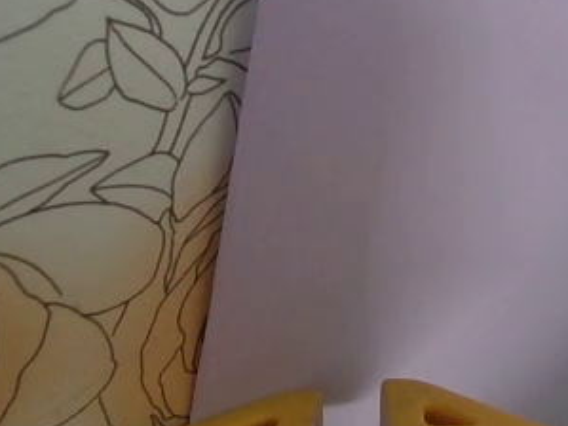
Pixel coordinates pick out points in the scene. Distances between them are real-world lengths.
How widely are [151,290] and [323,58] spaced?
28mm

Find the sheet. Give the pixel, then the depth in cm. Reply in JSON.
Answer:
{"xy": [456, 177], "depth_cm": 9.1}

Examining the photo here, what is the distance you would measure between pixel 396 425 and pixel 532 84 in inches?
1.75

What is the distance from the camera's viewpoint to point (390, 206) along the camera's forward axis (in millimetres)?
86

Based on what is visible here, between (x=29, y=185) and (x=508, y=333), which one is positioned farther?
(x=508, y=333)

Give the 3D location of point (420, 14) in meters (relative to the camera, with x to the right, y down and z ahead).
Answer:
(0.014, -0.021, 0.076)

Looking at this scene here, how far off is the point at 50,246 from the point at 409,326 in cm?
5.1

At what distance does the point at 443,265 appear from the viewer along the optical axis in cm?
9.8

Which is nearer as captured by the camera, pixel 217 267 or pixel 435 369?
pixel 217 267

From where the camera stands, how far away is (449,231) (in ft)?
0.312

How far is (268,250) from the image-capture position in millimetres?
79

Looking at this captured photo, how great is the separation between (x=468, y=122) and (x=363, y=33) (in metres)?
0.022

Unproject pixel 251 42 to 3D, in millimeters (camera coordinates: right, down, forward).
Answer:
(-3, -15, 67)

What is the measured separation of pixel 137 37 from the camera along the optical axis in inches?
2.38

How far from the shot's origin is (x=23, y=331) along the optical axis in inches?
2.63

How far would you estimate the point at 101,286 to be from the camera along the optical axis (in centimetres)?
6.9

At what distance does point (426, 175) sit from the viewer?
0.088 meters
